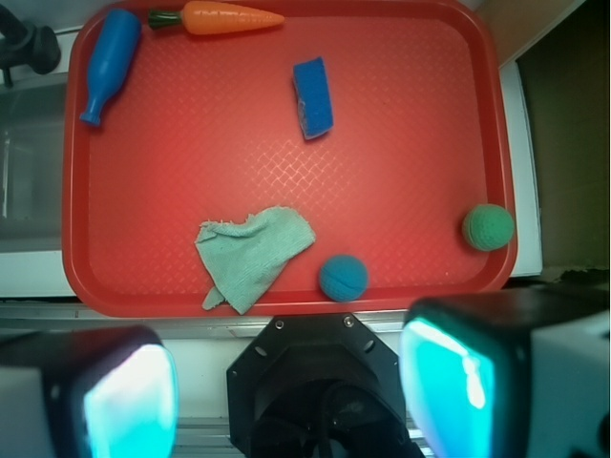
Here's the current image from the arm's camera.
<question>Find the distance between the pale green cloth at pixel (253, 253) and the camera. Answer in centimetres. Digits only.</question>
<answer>26.6</answer>
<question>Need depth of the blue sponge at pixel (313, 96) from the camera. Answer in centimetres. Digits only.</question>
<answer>27.3</answer>
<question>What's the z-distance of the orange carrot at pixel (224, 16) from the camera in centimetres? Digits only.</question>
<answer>28.0</answer>
